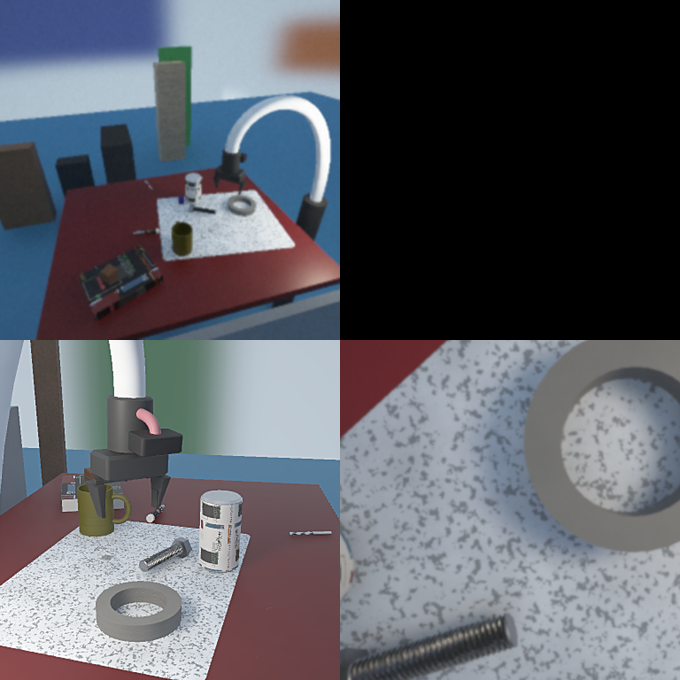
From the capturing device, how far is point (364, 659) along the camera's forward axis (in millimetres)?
225

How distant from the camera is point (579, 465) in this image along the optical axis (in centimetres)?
21.1

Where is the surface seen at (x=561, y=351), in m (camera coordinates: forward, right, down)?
(0.206, 0.029, -0.089)

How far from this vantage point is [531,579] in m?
0.222

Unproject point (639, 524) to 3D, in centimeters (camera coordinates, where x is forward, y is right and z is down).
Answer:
(18.5, 6.7, 0.8)

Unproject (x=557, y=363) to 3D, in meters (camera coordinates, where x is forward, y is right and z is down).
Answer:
(0.184, 0.024, -0.073)

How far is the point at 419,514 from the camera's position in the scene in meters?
0.228

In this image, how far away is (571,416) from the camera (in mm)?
209

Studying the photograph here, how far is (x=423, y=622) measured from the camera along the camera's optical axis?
234 millimetres

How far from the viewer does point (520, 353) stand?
21.0 centimetres

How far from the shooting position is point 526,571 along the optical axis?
22.2 cm

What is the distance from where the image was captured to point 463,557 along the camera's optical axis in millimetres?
227
